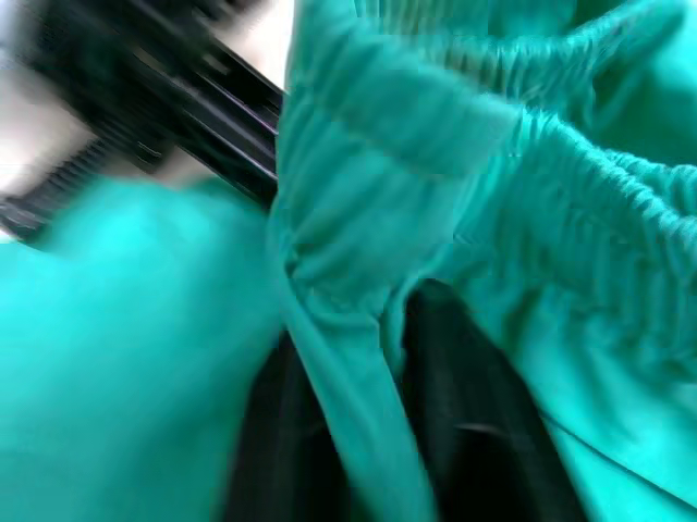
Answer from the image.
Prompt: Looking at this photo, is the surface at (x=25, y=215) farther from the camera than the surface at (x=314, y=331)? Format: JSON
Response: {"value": true}

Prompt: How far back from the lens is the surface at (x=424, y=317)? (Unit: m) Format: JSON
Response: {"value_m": 0.063}

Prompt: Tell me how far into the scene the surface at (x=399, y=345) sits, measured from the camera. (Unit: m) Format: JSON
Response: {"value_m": 0.064}

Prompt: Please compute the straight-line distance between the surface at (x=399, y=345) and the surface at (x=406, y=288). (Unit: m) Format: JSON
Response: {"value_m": 0.009}

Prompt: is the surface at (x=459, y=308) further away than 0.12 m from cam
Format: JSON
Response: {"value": false}

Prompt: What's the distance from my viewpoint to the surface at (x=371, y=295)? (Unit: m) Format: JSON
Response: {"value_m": 0.065}

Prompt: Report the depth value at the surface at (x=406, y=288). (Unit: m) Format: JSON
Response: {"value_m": 0.066}

